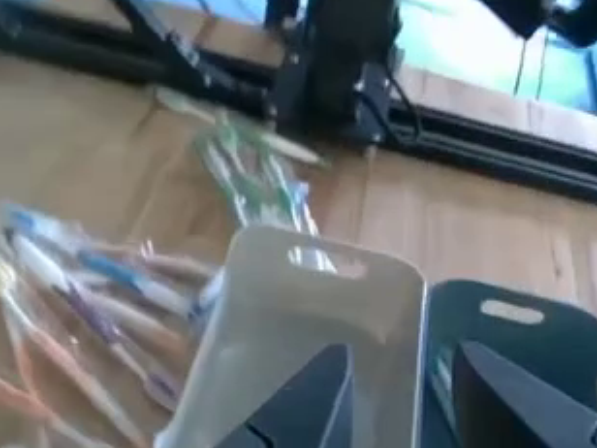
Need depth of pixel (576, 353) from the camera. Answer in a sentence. In camera coordinates, pixel (576, 353) has a depth of 44.0 centimeters.
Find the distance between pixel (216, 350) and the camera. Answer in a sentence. Looking through the camera, pixel (216, 350) is about 44.5 centimeters away.
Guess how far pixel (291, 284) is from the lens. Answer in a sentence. From the viewpoint of this photo, pixel (291, 284) is 47.2 centimeters away.
